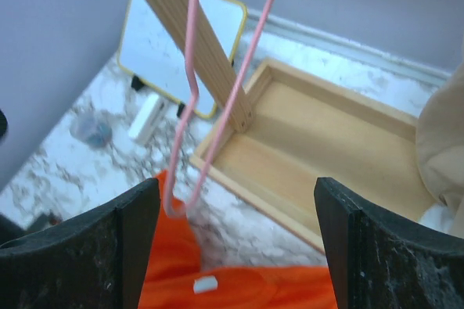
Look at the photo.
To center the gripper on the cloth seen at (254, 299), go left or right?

Right

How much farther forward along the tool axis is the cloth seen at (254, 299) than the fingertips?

Roughly 16 millimeters

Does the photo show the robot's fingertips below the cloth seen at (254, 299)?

No

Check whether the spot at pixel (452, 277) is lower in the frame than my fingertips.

Yes

